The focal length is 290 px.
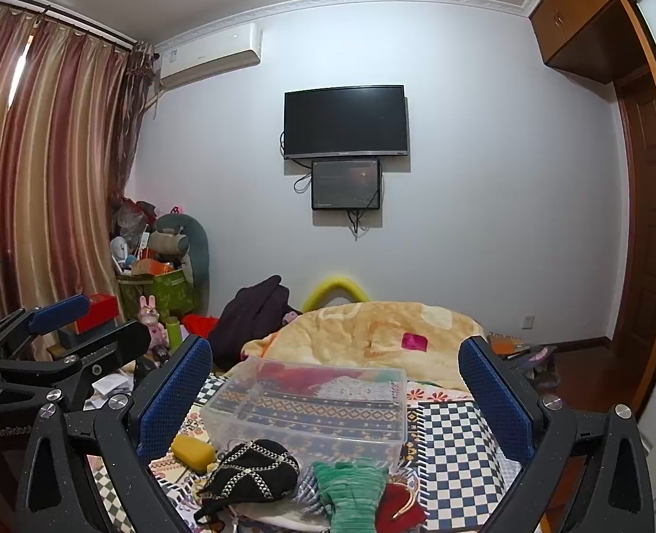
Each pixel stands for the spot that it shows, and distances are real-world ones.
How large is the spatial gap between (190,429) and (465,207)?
1.693 meters

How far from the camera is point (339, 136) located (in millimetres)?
1582

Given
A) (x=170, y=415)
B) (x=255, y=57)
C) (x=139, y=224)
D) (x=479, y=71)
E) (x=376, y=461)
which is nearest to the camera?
(x=170, y=415)

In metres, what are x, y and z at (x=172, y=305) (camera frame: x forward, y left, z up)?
(1.642, 0.961, -0.248)

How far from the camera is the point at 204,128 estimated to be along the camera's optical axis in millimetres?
1808

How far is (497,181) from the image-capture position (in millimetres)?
1514

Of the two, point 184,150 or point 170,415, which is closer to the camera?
point 170,415

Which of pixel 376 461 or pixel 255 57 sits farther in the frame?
pixel 255 57

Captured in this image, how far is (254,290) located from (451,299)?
1.173 meters

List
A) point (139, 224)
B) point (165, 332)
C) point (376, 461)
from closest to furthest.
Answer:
point (376, 461) < point (165, 332) < point (139, 224)

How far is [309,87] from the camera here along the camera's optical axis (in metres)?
1.627

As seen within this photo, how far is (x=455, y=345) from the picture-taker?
867mm

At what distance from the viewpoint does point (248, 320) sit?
3.479 feet

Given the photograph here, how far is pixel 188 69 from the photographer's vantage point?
1.629 meters

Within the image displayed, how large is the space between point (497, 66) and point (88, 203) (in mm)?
2818

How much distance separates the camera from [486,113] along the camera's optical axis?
144.4 cm

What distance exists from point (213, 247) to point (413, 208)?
4.389 feet

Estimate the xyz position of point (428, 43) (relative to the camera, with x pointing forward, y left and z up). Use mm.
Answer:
(1421, -642, 1429)

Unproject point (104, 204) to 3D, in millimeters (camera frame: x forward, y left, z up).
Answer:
(1588, 1559, 418)

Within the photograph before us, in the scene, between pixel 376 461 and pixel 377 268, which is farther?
pixel 377 268

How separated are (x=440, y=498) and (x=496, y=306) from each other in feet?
5.547

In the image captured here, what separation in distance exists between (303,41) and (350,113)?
0.702m

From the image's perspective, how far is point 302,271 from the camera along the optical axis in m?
1.848
